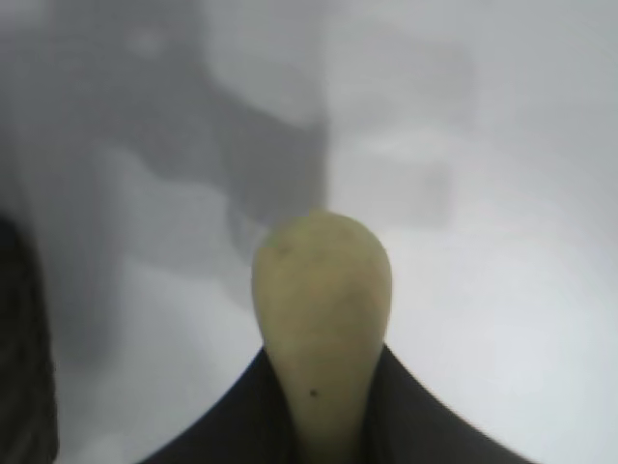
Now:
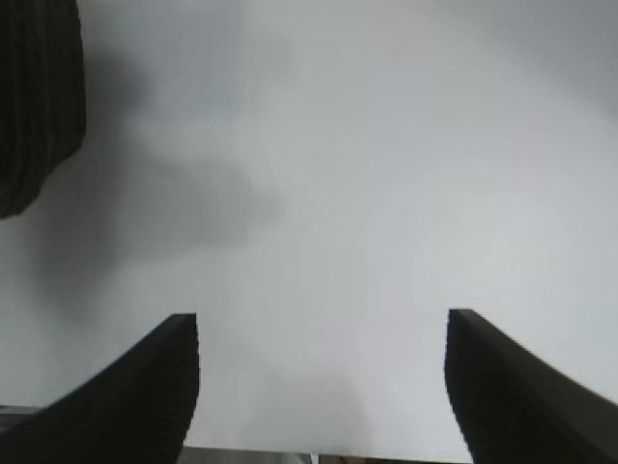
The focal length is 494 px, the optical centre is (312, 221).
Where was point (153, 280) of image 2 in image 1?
out of view
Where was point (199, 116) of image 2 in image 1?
out of view
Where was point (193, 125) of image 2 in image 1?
out of view
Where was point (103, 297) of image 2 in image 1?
out of view
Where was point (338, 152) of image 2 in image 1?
out of view
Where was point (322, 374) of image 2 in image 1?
out of view
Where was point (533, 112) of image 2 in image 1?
out of view
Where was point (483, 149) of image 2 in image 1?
out of view
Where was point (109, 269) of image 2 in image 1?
out of view
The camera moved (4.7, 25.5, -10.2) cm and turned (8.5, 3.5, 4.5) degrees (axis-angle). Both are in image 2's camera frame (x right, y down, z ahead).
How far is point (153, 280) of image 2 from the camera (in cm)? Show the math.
In image 1: out of view, so can't triangulate
Depth by eye ≈ 33.2 cm
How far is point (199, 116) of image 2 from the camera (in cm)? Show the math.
In image 1: out of view, so can't triangulate
Depth by eye ≈ 34.1 cm
